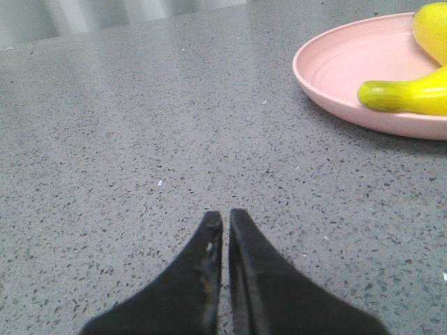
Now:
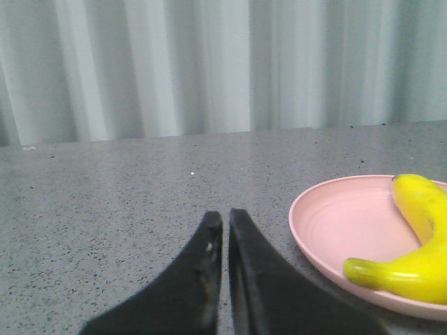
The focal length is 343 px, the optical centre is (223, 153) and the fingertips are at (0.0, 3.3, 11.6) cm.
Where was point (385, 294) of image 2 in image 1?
[408, 116]
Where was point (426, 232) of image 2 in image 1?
out of view
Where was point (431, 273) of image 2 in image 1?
out of view
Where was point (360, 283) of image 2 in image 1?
[378, 106]
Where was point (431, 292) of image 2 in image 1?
out of view
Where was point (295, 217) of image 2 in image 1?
[300, 64]
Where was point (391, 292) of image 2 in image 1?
[416, 112]
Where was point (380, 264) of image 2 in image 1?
[403, 82]
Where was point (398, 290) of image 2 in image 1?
[425, 108]
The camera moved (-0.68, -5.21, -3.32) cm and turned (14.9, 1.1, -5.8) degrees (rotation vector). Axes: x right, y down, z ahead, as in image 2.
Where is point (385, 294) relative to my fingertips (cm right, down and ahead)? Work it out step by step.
Same point in image 1: (408, 116)
Lens distortion: small
Corrected for the turn = (408, 116) rotated by (-14.9, -1.1, 5.8) degrees = (400, 224)
Shift in y = 224 − 294 = -70 px
Pixels from centre = 224 − 153 = 71 px
Depth = (focal length × move down − pixels from centre × move ahead) ÷ shift = (343 × (-5.21) − 71 × (-3.32)) ÷ (-70) = (-1787.03 − (-235.72)) ÷ (-70) = -1551.31 ÷ (-70) = 22.2 cm
Right of the camera ≈ 10.2 cm
Down from the camera ≈ 9.0 cm
Offset = (right, down, depth) − fingertips = (10.2, 9.0, 22.2) − (0.0, 3.3, 11.6) = (10.2, 5.7, 10.6) cm
Is that point where the fingertips would close? no
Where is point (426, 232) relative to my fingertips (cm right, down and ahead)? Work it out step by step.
Same point in image 1: out of view, so can't triangulate
Estimated depth ≈ 29.3 cm
Right of the camera ≈ 17.1 cm
Down from the camera ≈ 6.6 cm
Offset = (right, down, depth) − fingertips = (17.1, 6.6, 29.3) − (0.0, 3.3, 11.6) = (17.1, 3.3, 17.7) cm
Is that point where the fingertips would close? no
